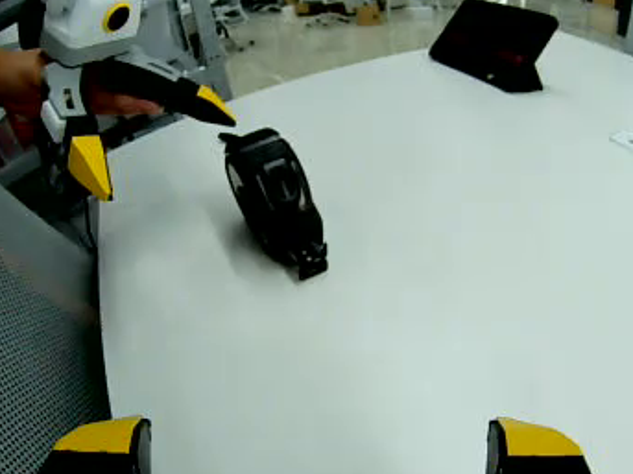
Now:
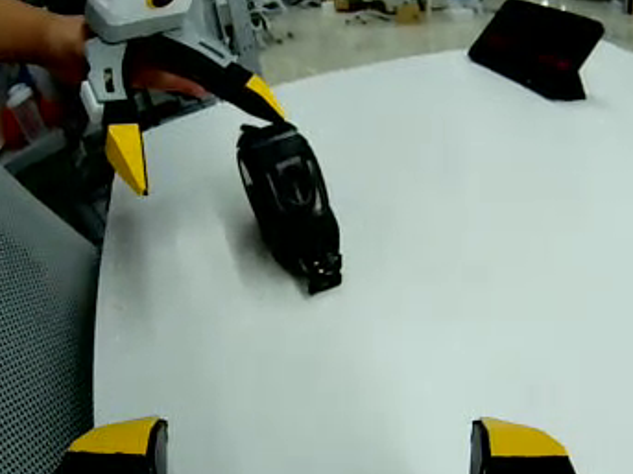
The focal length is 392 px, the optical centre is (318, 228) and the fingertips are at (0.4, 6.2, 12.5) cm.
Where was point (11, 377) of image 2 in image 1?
[28, 380]
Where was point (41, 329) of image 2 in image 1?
[51, 334]
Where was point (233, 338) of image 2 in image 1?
[227, 332]
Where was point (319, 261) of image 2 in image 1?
[306, 250]
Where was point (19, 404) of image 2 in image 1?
[38, 406]
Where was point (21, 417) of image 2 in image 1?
[41, 418]
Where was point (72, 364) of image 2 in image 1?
[83, 366]
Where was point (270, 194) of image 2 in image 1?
[260, 193]
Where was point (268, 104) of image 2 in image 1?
[225, 114]
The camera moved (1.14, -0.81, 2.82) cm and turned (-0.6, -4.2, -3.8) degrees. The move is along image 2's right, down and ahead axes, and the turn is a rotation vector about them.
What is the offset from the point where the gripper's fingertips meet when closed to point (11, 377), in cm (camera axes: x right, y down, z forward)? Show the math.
Same point in image 1: (28, 380)
Lens distortion: too large to triangulate
Estimated depth ≈ 18.2 cm
Right of the camera ≈ -19.8 cm
Down from the camera ≈ 9.7 cm
Offset = (right, down, depth) - fingertips = (-19.8, 9.7, 18.2) - (0.4, 6.2, 12.5) = (-20.2, 3.5, 5.7) cm
Is that point where the fingertips would close? no
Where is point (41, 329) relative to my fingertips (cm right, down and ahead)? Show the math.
Same point in image 1: (51, 334)
Lens distortion: too large to triangulate
Estimated depth ≈ 22.9 cm
Right of the camera ≈ -20.4 cm
Down from the camera ≈ 7.5 cm
Offset = (right, down, depth) - fingertips = (-20.4, 7.5, 22.9) - (0.4, 6.2, 12.5) = (-20.8, 1.3, 10.4) cm
Is that point where the fingertips would close? no
